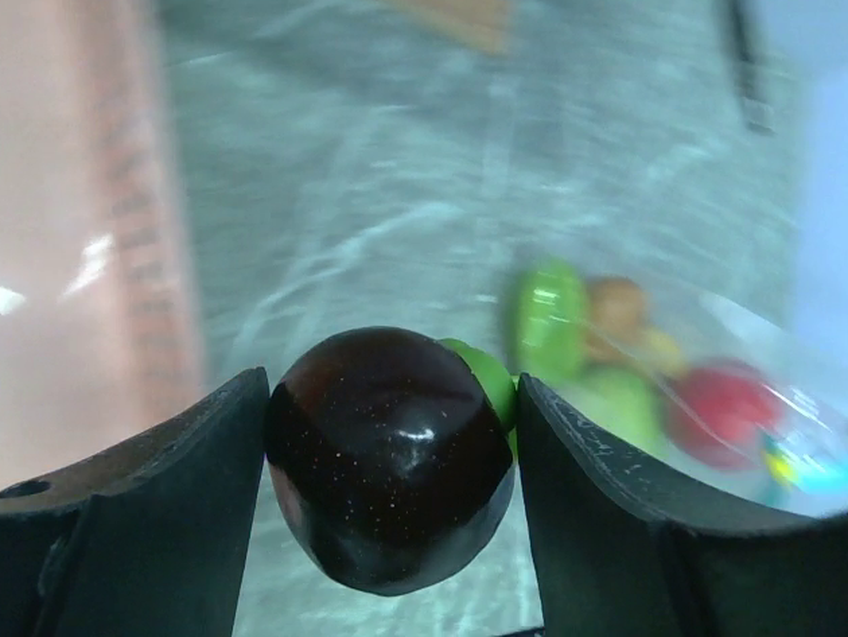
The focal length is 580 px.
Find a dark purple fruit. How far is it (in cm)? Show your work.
Pixel: (386, 447)
Edge pixels: (345, 333), (432, 584)
Span in pixels = √((432 - 345)² + (584 - 333)²) = 266 px
True span ≈ 6.1 cm
Distance = focal length · true span / span in pixels = 580 · 6.1 / 266 = 13.3 cm
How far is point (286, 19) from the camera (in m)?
0.336
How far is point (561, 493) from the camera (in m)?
0.105
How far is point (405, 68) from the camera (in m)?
0.391
